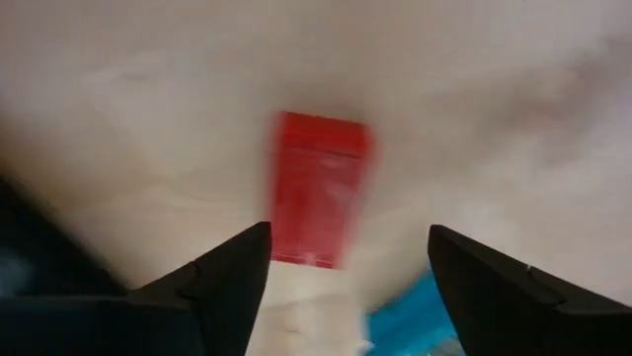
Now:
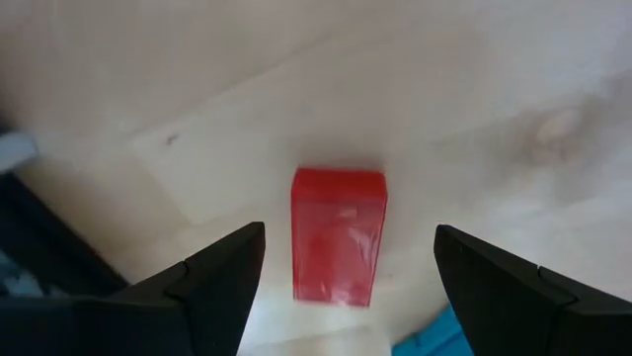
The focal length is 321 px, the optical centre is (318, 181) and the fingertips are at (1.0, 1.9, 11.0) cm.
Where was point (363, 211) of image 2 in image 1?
[346, 164]
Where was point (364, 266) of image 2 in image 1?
[343, 223]
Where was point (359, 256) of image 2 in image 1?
[338, 212]
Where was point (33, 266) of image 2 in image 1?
out of view
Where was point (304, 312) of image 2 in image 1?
[276, 276]
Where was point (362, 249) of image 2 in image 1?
[342, 204]
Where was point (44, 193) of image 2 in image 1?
out of view
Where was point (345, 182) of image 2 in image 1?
[329, 130]
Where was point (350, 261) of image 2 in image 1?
[328, 217]
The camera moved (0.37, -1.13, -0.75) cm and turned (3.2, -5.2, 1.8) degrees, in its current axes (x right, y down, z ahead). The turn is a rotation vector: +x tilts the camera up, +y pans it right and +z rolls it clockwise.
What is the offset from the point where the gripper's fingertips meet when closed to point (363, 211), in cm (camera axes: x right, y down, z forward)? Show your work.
Match in image 1: (346, 164)
Lens distortion: small
Without the rotation = (346, 164) rotated by (-3.2, 5.2, -1.8) degrees = (375, 181)
Disparity in y = 181 - 211 = -30 px
Pixels from centre = 181 - 181 = 0 px
Depth = (focal length * move down - pixels from centre * move ahead) / disparity = (321 * (-1.13) - 0 * (-0.75)) / (-30) = (-362.73 - 0) / (-30) = -362.73 / (-30) = 12.1 cm
Right of the camera = (x - centre x) * depth / focal length = (363 - 318) * 12.1 / 321 = 1.7 cm
Down from the camera = (y - centre y) * depth / focal length = (211 - 181) * 12.1 / 321 = 1.1 cm
Offset = (right, down, depth) - fingertips = (1.7, 1.1, 12.1) - (1.0, 1.9, 11.0) = (0.7, -0.8, 1.1) cm
If I closed now, would that point be between the fingertips? maybe
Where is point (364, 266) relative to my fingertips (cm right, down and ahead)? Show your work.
Match in image 1: (343, 223)
Lens distortion: small
Without the rotation = (343, 223) rotated by (-3.2, 5.2, -1.8) degrees = (375, 241)
Disparity in y = 241 - 266 = -25 px
Pixels from centre = 241 - 181 = 60 px
Depth = (focal length * move down - pixels from centre * move ahead) / disparity = (321 * (-1.13) - 60 * (-0.75)) / (-25) = (-362.73 - (-45)) / (-25) = -317.73 / (-25) = 12.7 cm
Right of the camera = (x - centre x) * depth / focal length = (364 - 318) * 12.7 / 321 = 1.8 cm
Down from the camera = (y - centre y) * depth / focal length = (266 - 181) * 12.7 / 321 = 3.4 cm
Offset = (right, down, depth) - fingertips = (1.8, 3.4, 12.7) - (1.0, 1.9, 11.0) = (0.8, 1.5, 1.7) cm
If I closed now, would that point be between the fingertips? no
